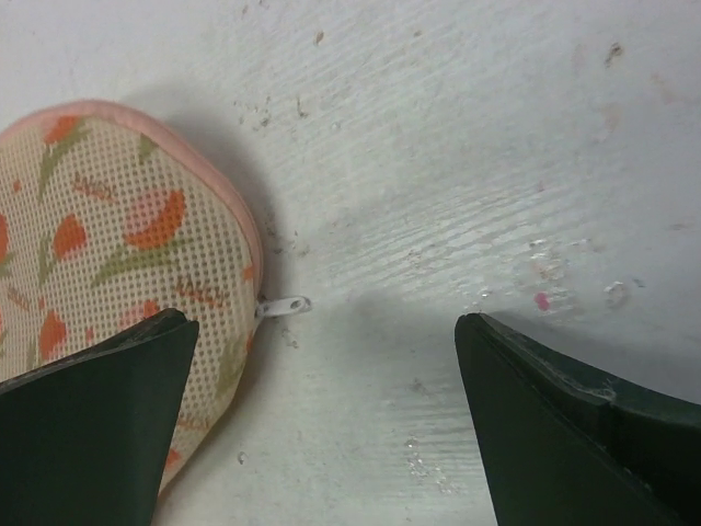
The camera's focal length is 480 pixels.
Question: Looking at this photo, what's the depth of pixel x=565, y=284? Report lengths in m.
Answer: Estimated at 0.146 meters.

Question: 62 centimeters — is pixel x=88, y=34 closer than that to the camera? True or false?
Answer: True

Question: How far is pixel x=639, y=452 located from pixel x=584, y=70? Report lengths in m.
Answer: The distance is about 0.118 meters.

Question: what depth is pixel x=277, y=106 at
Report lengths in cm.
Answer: Close to 20.0 centimeters.

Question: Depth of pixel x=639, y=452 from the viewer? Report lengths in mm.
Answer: Roughly 64 millimeters.

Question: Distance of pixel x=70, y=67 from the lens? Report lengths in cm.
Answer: 27.8 centimeters or so.

